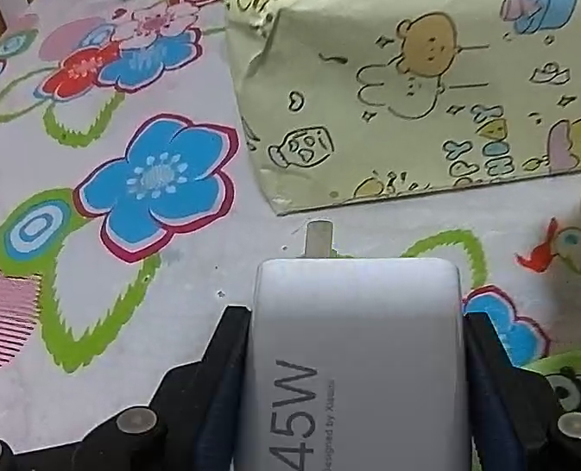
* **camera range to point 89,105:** 0.309 m
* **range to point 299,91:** 0.174 m
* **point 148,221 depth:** 0.234 m
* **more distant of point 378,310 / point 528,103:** point 528,103
